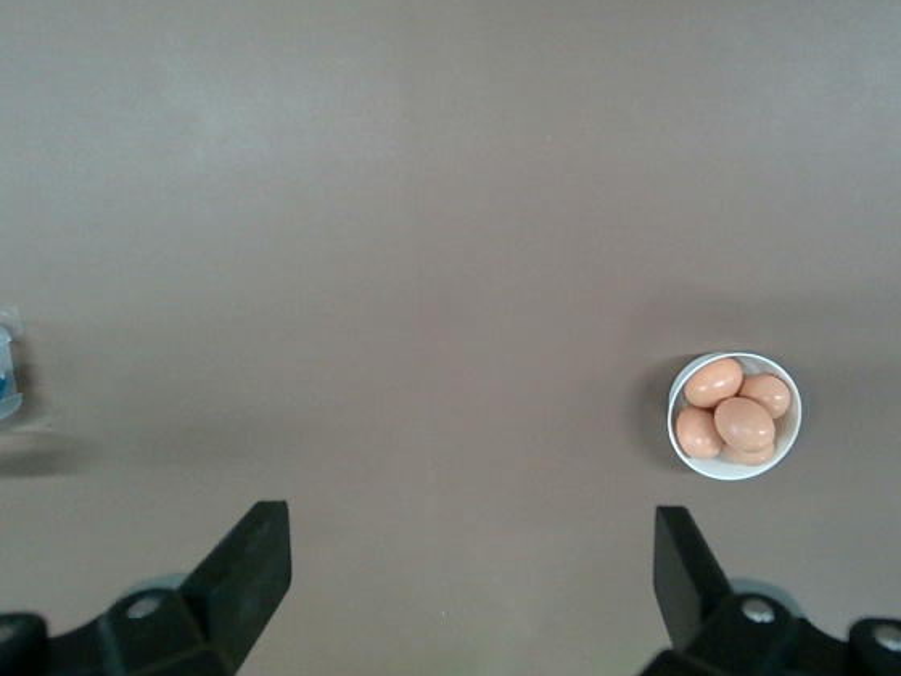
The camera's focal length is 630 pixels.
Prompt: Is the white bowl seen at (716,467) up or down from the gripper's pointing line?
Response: down

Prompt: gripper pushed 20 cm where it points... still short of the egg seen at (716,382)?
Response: Yes.

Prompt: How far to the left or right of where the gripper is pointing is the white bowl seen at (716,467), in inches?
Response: 8 right

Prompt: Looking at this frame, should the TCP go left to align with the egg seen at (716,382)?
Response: No.

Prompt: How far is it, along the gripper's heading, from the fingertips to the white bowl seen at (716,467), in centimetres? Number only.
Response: 37

